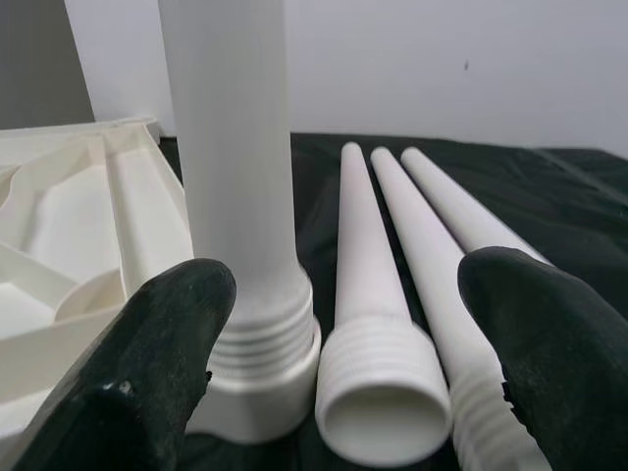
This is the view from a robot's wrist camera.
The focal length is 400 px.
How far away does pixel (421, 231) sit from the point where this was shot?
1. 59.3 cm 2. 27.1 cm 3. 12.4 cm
2
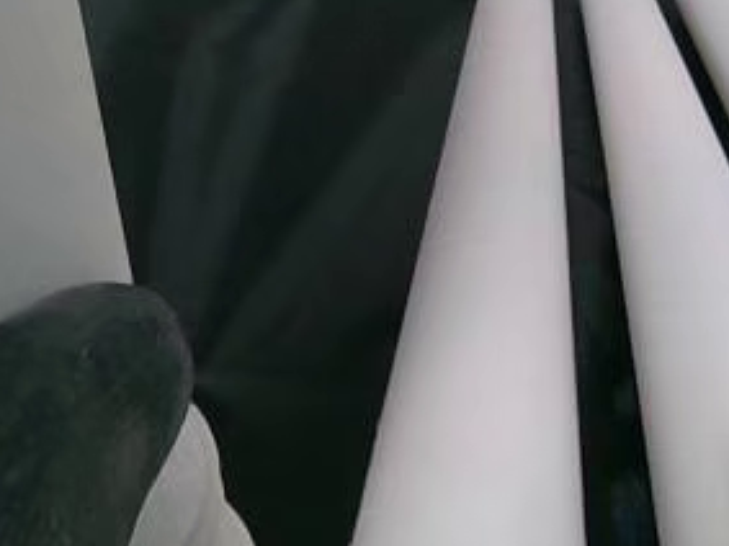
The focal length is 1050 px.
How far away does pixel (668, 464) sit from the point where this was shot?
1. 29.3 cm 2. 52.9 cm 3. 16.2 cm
3
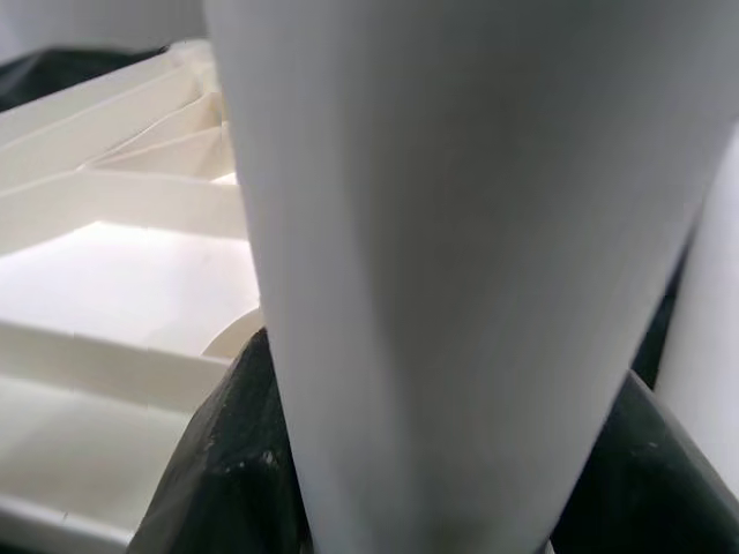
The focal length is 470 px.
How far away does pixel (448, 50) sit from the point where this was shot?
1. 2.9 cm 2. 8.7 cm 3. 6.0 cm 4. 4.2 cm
4
